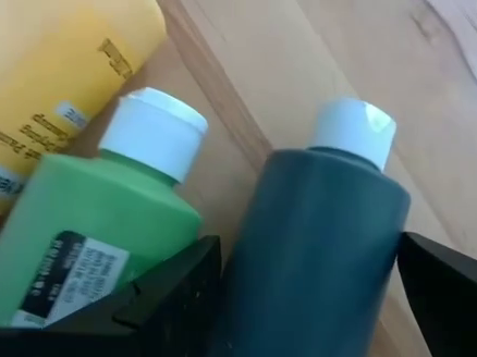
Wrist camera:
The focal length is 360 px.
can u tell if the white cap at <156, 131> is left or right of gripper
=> Left.
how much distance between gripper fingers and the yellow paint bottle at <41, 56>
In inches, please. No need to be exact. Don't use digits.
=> Four inches.
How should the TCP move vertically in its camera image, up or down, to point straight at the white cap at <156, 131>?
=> Up.
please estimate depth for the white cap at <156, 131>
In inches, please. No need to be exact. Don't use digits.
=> Four inches.
